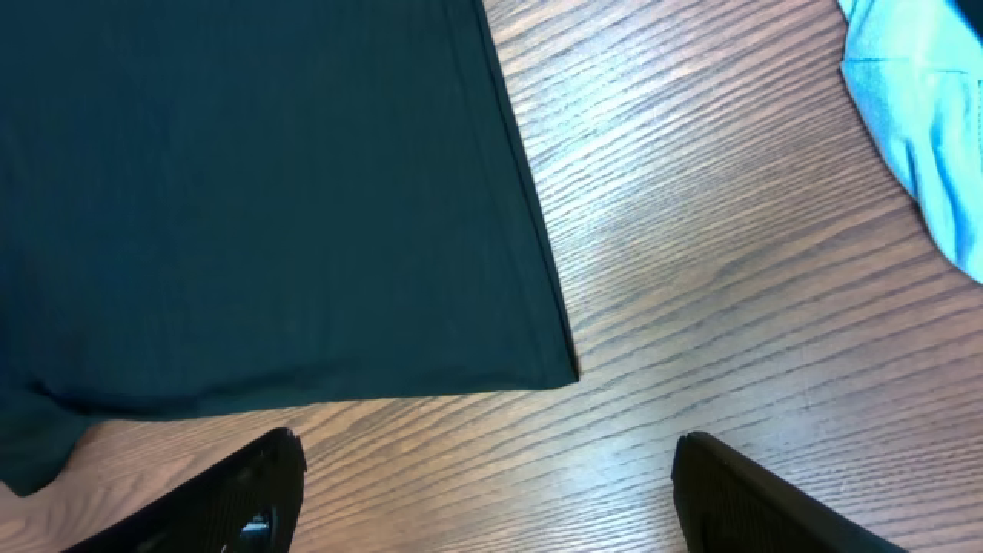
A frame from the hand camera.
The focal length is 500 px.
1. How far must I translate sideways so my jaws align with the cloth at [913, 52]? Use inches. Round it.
Right: 7 in
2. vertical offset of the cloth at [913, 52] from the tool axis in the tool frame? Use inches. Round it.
Up: 3 in
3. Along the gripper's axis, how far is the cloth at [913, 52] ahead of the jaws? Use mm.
~150 mm
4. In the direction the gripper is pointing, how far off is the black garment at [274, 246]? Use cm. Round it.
~24 cm
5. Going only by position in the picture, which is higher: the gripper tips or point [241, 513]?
The gripper tips
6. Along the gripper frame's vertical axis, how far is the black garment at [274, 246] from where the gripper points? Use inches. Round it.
Down: 2 in
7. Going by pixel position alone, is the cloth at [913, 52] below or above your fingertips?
Above
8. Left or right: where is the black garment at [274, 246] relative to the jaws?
Left
